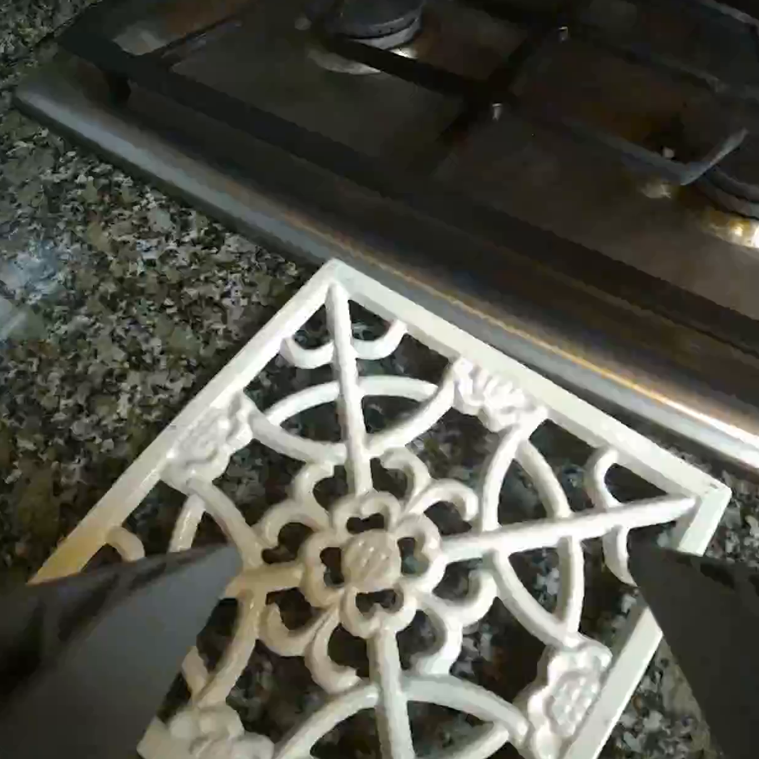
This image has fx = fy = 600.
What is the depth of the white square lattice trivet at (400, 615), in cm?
18.9
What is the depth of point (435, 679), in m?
0.169
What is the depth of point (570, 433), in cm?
20.9
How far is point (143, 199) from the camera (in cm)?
27.8
